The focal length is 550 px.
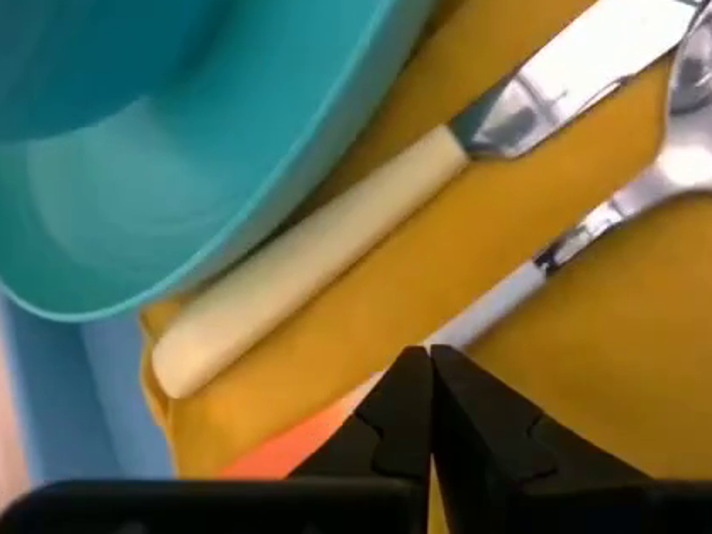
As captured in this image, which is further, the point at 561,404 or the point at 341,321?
the point at 341,321

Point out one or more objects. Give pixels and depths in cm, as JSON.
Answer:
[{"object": "knife", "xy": [321, 278], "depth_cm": 14.0}]

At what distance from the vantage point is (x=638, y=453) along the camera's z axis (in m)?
0.096

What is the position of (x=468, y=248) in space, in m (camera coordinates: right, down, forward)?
(0.025, -0.004, 0.122)

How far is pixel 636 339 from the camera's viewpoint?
0.098 m

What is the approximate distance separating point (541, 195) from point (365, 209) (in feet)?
0.134

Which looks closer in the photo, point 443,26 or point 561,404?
point 561,404

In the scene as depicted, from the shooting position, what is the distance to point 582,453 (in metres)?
0.062

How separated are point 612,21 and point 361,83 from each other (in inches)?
1.99

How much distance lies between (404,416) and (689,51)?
8.1 centimetres

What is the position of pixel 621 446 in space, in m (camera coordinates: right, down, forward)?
(0.048, 0.033, 0.098)

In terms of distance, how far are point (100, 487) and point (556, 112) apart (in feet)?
0.346

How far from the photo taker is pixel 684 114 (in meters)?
0.094

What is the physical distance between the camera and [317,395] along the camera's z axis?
0.464ft

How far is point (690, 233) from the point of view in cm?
9.4

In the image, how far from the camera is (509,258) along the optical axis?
0.115m

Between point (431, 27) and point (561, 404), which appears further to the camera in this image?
point (431, 27)

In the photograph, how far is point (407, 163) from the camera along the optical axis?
4.97 inches
